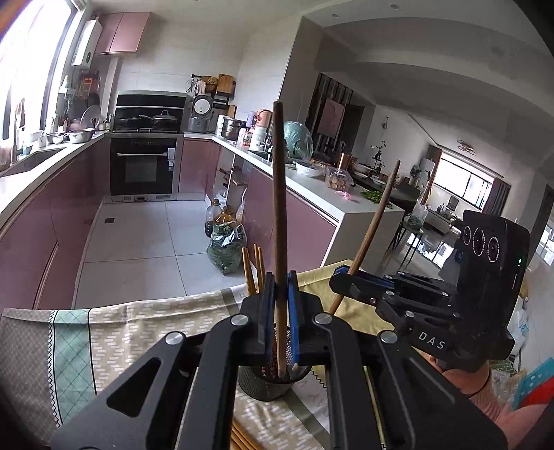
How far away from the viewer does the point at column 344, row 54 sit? 214.7 cm.
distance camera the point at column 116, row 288 103.8 cm.
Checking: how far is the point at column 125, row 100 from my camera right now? 167.7 cm.
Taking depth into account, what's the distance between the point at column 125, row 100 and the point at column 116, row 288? 209.8 cm.
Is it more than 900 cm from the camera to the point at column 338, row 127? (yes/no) No.
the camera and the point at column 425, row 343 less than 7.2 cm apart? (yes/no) No.
